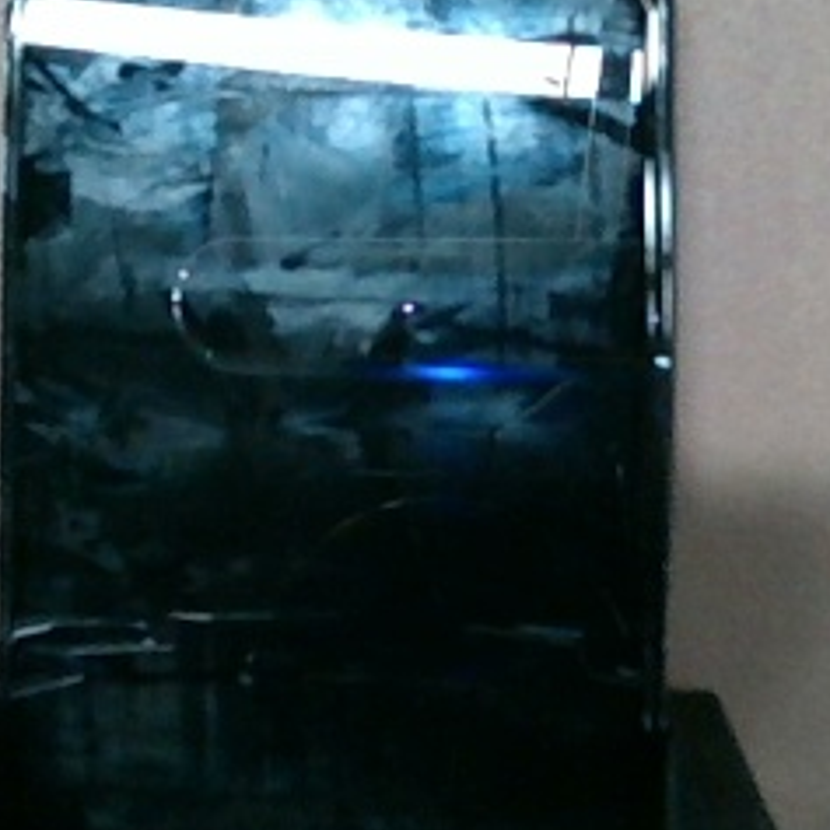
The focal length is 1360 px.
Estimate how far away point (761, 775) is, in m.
0.151
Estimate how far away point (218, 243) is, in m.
0.142
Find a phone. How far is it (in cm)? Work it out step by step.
Position in the image: (337, 243)
Edge pixels: (6, 513), (668, 520)
Size in the image = √((668 − 6)² + (520 − 513)²) = 662 px
Real size ≈ 6.9 cm
Depth = focal length × real size / size in the image = 1360 × 6.9 / 662 = 14.2 cm
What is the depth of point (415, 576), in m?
0.140
